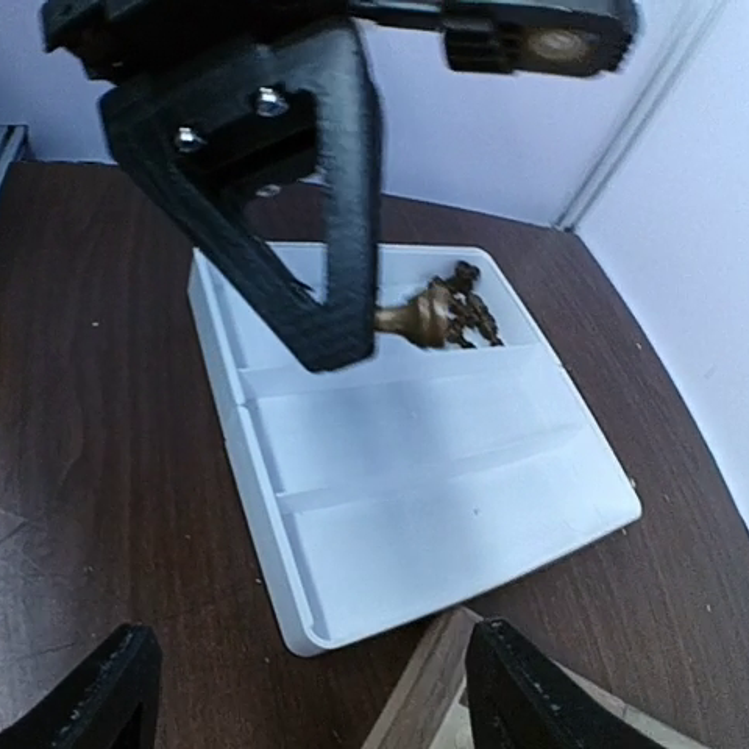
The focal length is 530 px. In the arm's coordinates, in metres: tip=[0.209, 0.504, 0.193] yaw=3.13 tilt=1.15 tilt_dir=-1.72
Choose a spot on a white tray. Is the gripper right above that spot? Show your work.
White tray: pixel (411, 479)
Going straight down, the gripper lands at: (211, 710)
Gap right in the image ≈ 0.117 m
Gap up in the image ≈ 0.146 m
Image right, in the arm's axes = (cos(yaw), sin(yaw)) = (cos(3.13), sin(3.13)) = (-1.000, 0.012)
Image up, in the arm's axes = (-sin(yaw), cos(yaw)) = (-0.012, -1.000)
Move = gap right × image right + gap up × image up = 0.117 × (-1.000, 0.012) + 0.146 × (-0.012, -1.000) = (-0.119, -0.145) m
New position = tip + move = (0.209, 0.504) + (-0.119, -0.145) = (0.090, 0.359) m
Length of the move = √((-0.119)² + (-0.145)²) = 0.188 m
Lined up (within 0.02 m)? 0.188 ≥ 0.02, so no
